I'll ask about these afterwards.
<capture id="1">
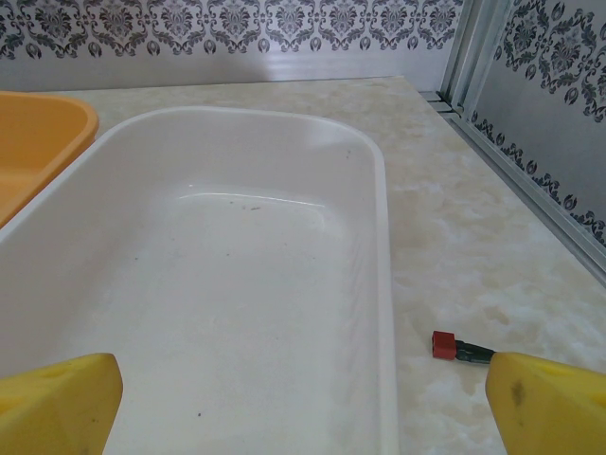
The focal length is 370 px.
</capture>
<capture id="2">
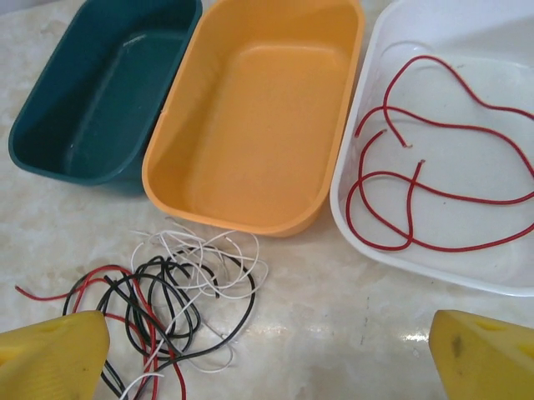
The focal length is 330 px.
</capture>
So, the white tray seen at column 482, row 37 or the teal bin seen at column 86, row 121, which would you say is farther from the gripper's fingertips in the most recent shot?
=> the teal bin
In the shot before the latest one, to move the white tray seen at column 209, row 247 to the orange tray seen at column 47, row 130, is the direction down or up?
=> up
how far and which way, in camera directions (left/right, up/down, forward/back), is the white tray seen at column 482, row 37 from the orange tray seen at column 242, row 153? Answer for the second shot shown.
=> 22.3 cm to the right, 10.2 cm up and 4.0 cm back
